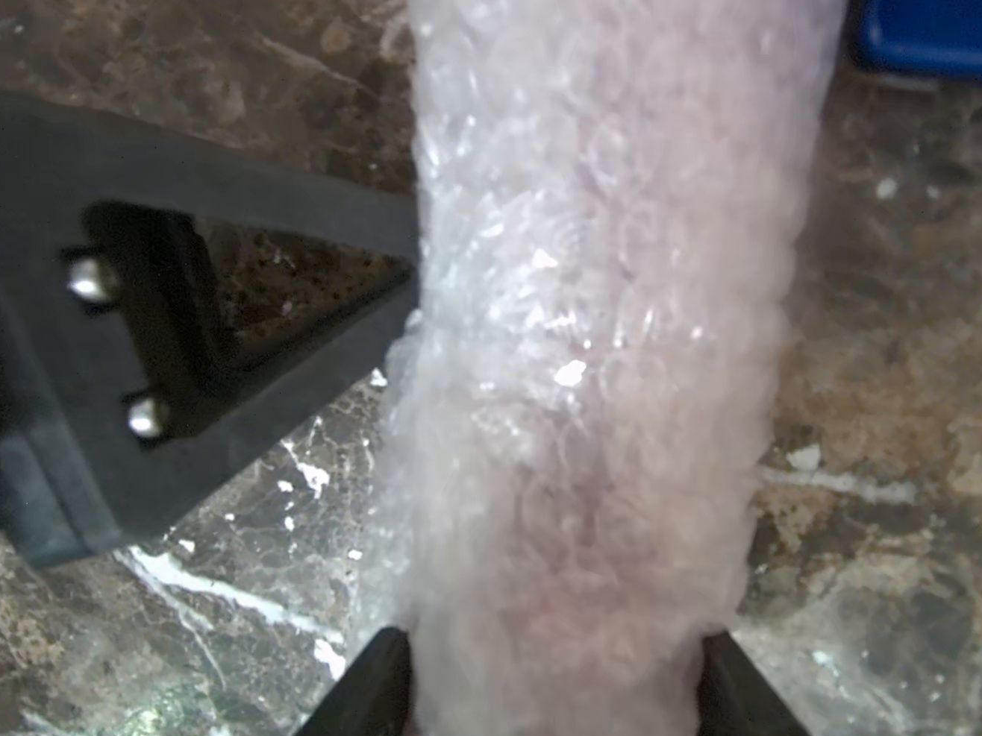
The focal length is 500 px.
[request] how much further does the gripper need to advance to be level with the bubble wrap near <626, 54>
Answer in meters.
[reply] 0.016
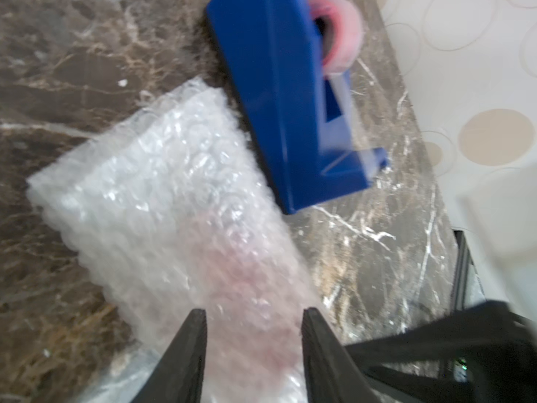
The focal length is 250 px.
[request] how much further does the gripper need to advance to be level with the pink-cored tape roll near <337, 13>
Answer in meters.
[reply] 0.101
